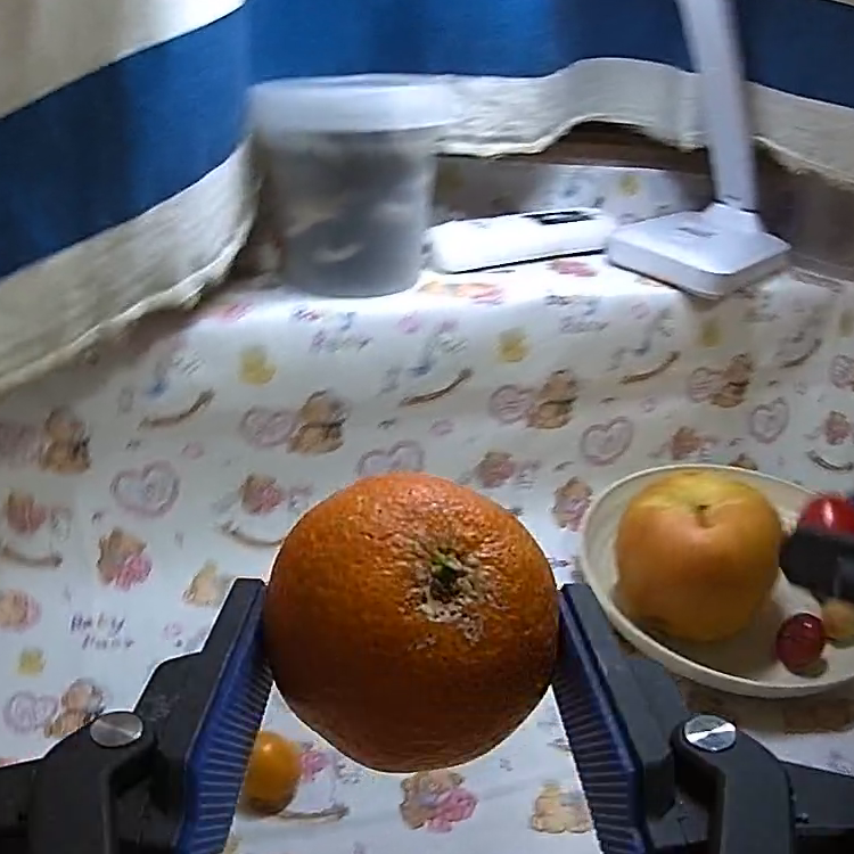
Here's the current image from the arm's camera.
### Would a person carrying the bear-print cloth near (7, 579) over to the red fruit near (804, 634) have to move it toward the right or the left side of the photo?
Right

### Toward the large orange near (411, 614): must the bear-print cloth near (7, 579) shift left or right in the frame?
Right

### Is the red fruit near (804, 634) at a smaller or larger distance from the camera than the large orange near (411, 614)? Say closer or farther.
Farther

### The large orange near (411, 614) doesn't move, so does the bear-print cloth near (7, 579) have to travel farther from the camera or closer to the camera to get to it?
Closer

